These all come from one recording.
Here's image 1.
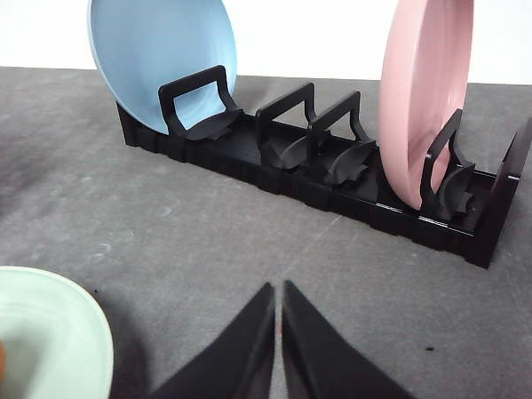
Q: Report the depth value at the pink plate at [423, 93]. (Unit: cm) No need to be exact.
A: roughly 36 centimetres
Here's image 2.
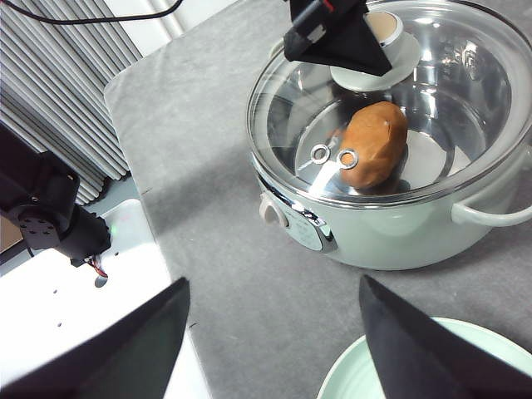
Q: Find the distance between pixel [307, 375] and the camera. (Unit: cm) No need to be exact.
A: roughly 35 centimetres
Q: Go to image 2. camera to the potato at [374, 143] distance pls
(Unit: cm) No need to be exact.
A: roughly 34 centimetres
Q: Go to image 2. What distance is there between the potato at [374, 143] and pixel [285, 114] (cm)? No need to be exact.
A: roughly 11 centimetres
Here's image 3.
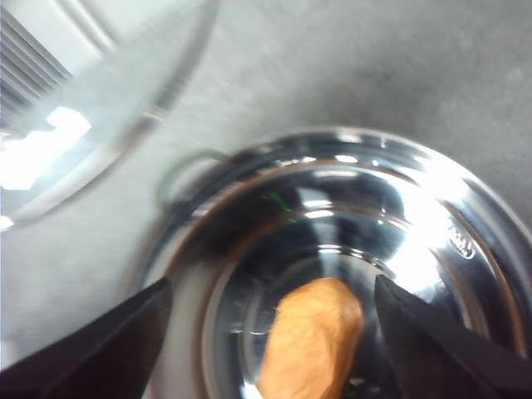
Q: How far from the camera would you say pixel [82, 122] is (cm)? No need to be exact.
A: roughly 51 centimetres
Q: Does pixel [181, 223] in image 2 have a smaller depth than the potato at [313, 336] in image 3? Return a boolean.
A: false
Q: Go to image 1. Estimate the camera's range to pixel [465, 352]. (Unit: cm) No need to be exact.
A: roughly 24 centimetres
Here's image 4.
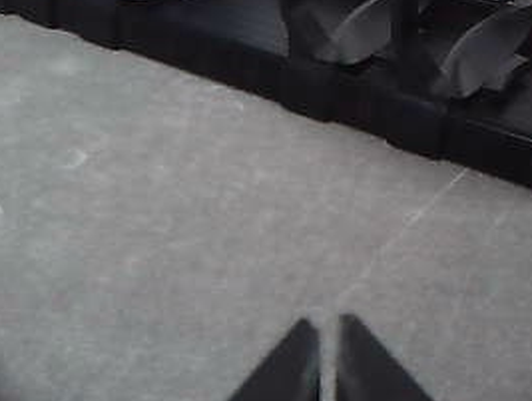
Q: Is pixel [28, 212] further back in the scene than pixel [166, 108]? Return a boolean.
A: false
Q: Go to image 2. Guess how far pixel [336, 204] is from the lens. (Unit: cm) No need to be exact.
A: roughly 28 centimetres
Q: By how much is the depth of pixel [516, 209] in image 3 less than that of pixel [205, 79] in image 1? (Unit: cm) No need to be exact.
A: 14 centimetres
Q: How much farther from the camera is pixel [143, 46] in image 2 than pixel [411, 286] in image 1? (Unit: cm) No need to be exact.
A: 110 centimetres
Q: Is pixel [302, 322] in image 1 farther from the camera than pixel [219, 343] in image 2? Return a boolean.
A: false
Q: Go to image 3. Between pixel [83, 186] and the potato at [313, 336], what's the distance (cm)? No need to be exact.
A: roughly 36 centimetres
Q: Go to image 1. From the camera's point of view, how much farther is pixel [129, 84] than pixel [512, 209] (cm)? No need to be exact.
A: roughly 6 centimetres
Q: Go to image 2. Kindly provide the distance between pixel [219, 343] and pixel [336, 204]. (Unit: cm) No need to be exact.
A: roughly 21 centimetres
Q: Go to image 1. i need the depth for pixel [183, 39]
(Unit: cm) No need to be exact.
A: roughly 48 centimetres
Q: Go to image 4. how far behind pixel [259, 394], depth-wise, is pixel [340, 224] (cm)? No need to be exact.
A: roughly 23 centimetres
